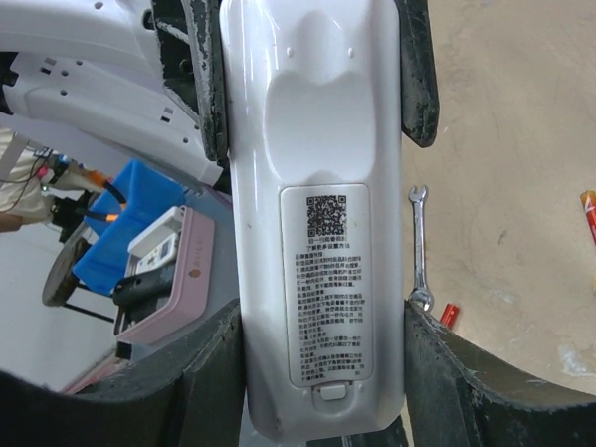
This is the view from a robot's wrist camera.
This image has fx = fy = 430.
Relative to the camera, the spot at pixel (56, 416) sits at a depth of 1.8in.
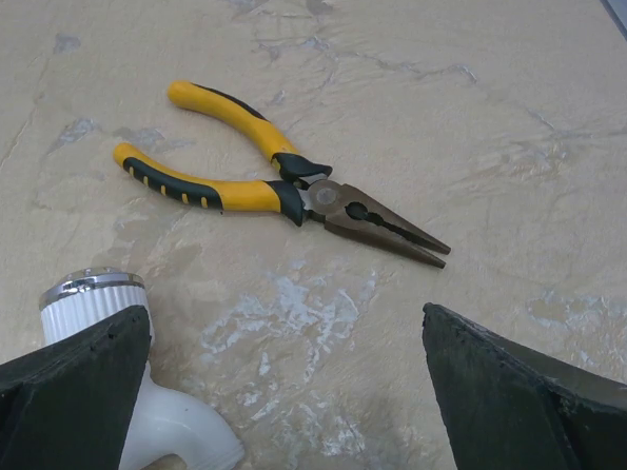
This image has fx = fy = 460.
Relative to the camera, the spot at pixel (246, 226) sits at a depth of 8.4in.
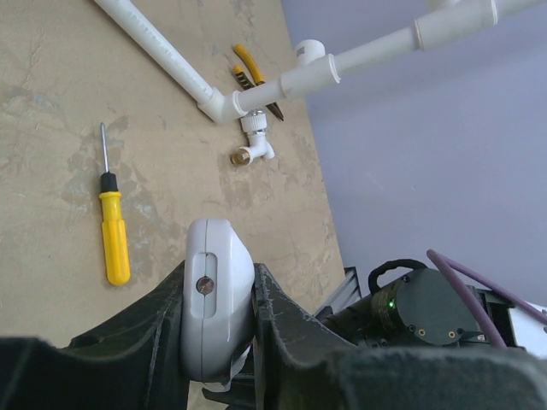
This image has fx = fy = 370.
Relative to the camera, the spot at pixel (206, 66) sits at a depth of 20.1in.
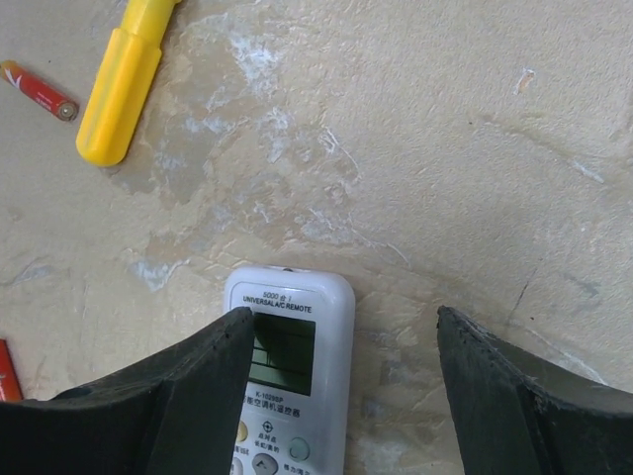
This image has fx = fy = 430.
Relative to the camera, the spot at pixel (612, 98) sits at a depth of 5.2in.
